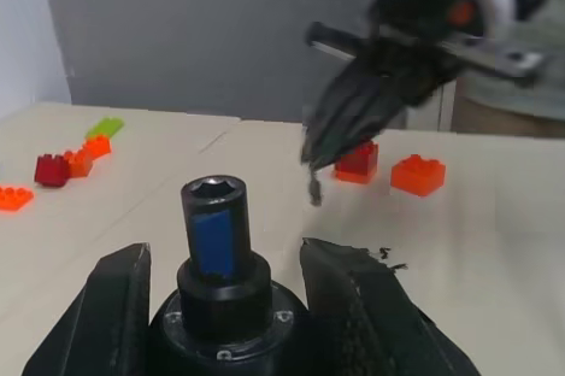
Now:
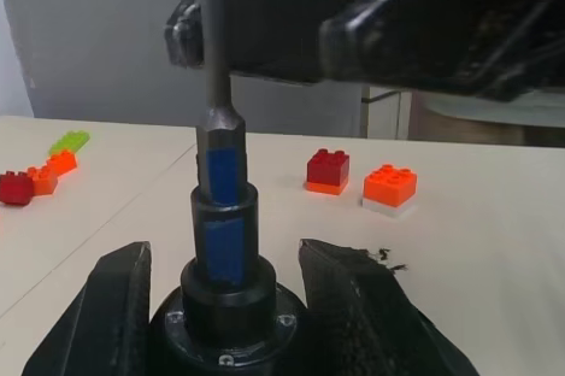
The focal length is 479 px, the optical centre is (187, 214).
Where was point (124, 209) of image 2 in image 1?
[155, 192]
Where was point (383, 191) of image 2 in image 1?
[411, 180]
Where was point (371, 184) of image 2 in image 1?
[399, 174]
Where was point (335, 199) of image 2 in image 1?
[362, 187]
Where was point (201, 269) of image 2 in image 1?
on the gripper
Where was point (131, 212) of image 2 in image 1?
[162, 195]
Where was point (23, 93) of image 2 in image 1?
[62, 80]
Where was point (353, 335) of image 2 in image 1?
on the gripper
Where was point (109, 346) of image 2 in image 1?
on the gripper
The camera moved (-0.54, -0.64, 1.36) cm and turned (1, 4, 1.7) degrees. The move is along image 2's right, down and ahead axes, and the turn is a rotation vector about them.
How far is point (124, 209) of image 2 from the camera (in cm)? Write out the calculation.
Same point in image 1: (155, 192)
Lens distortion: small
Corrected for the turn = (155, 192) rotated by (-1, -4, -1.7) degrees = (121, 202)
Disparity in y = 202 − 209 = -7 px, too small to triangulate
Estimated depth ≈ 43.2 cm
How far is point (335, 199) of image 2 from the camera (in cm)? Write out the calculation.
Same point in image 1: (362, 187)
Lens distortion: small
Corrected for the turn = (362, 187) rotated by (-1, -4, -1.7) degrees = (324, 191)
Disparity in x = 324 − 335 = -11 px
Pixels from centre = 324 − 187 = 137 px
Depth = (focal length × move right − pixels from centre × move ahead) / disparity = (479 × (-0.54) − 137 × 1.36) / (-11) = (-258.66 − 186.32) / (-11) = -444.98 / (-11) = 40.5 cm
